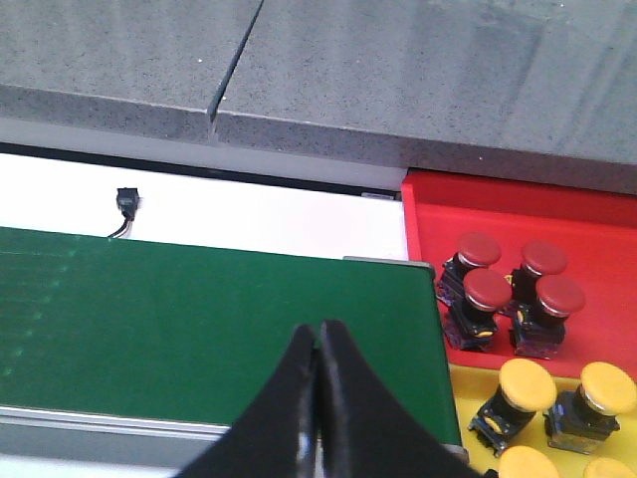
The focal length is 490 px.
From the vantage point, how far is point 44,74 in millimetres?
529

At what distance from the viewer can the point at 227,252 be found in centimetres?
40.4

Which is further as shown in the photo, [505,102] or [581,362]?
[505,102]

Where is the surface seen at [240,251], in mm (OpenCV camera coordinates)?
(-62, 20, 405)

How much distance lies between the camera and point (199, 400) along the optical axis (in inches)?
12.31

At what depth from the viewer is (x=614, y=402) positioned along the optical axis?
331mm

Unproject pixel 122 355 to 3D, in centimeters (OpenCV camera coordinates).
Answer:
(-12.9, 8.5, 32.9)

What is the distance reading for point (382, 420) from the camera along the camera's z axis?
0.073m

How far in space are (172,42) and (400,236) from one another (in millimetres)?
370

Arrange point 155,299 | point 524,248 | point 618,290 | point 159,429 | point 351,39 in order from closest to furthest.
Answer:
1. point 159,429
2. point 155,299
3. point 524,248
4. point 618,290
5. point 351,39

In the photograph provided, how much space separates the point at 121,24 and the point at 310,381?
26.22 inches

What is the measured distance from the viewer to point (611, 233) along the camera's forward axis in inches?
22.45

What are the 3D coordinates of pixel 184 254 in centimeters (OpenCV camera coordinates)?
(-10.6, 2.2, 39.7)

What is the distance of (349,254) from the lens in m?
0.513

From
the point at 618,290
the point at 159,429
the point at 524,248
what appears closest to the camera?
the point at 159,429

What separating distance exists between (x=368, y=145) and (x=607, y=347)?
0.976ft

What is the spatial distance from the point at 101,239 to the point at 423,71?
1.439 ft

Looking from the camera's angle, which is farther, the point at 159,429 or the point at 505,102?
the point at 505,102

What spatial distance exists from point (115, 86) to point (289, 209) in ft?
0.742

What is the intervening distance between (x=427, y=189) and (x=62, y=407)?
41.8 centimetres

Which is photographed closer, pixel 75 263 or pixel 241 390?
pixel 241 390

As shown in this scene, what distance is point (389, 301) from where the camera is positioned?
15.13 inches

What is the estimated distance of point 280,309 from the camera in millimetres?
369
